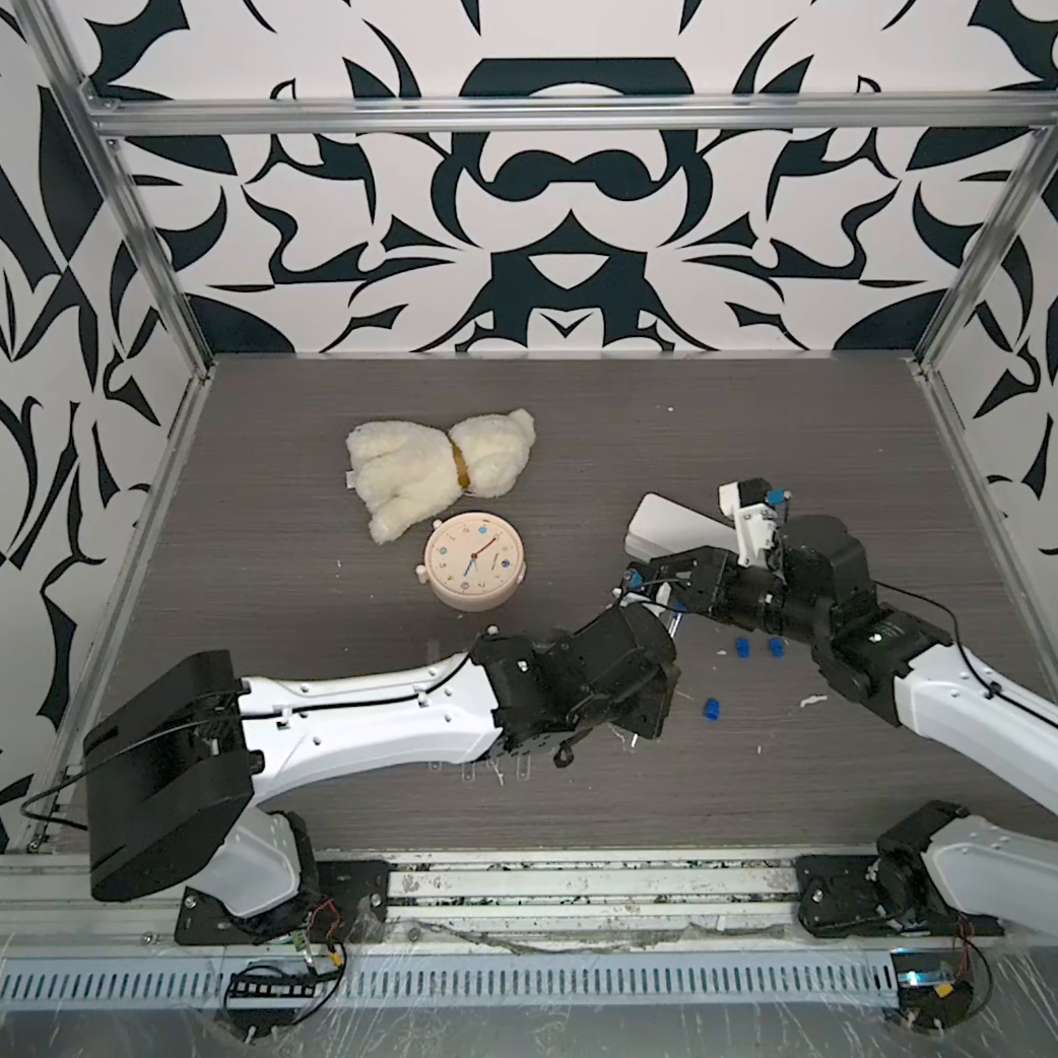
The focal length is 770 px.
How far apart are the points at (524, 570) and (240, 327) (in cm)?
61.8
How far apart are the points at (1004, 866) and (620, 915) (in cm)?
34.9
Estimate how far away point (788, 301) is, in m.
1.207
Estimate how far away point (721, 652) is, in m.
0.928
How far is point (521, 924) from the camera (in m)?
0.747
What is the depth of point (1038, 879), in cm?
55.0
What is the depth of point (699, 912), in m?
0.755
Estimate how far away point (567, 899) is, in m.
0.770
